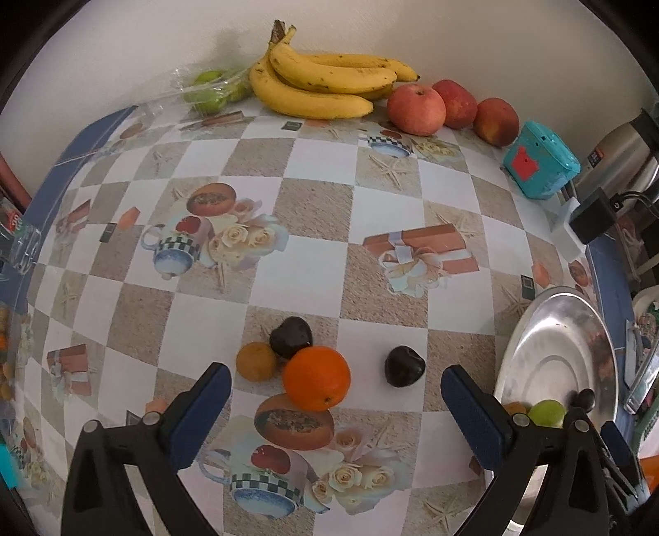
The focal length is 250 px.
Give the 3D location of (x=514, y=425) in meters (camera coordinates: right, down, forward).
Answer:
(0.060, 0.045, 0.059)

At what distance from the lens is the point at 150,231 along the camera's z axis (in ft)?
0.628

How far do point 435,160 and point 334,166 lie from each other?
4.68 inches

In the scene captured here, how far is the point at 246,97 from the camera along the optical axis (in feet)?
0.908

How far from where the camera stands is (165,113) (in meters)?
0.270

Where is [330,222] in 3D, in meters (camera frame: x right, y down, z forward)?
(-0.002, -0.055, 0.203)

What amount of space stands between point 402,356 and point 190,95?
0.395 metres

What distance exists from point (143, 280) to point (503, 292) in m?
0.321

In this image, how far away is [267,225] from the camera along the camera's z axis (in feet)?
0.654

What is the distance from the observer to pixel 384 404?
0.158 m

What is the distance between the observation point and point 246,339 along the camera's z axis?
0.548ft

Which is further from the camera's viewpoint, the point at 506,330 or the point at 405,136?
the point at 405,136

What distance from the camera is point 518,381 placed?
0.165m

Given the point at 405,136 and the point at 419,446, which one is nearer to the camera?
the point at 419,446

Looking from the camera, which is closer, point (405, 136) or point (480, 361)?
point (480, 361)

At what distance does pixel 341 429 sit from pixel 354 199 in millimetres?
183

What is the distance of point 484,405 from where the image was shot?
0.072 m

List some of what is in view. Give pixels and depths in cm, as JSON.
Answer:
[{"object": "table", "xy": [313, 198], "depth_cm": 21.0}, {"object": "small brown fruit", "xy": [256, 362], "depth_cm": 14.2}]
